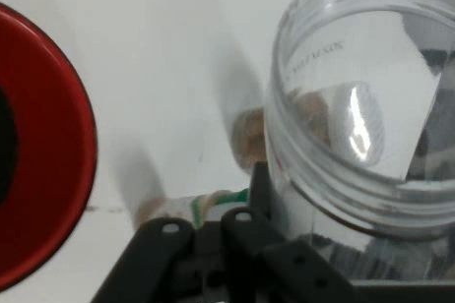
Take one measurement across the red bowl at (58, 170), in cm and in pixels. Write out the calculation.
Real size ≈ 13.9 cm
Opposite edges: (24, 17), (24, 277)
Size in pixels = 277 - 17 = 260 px
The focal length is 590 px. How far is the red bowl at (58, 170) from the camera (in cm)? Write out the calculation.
Distance = focal length · real size / size in pixels = 590 · 13.9 / 260 = 31.5 cm
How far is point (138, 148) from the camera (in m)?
0.449
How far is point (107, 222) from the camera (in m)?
0.419
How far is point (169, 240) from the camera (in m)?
0.134
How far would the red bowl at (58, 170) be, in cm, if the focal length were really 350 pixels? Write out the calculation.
Distance = focal length · real size / size in pixels = 350 · 13.9 / 260 = 18.7 cm
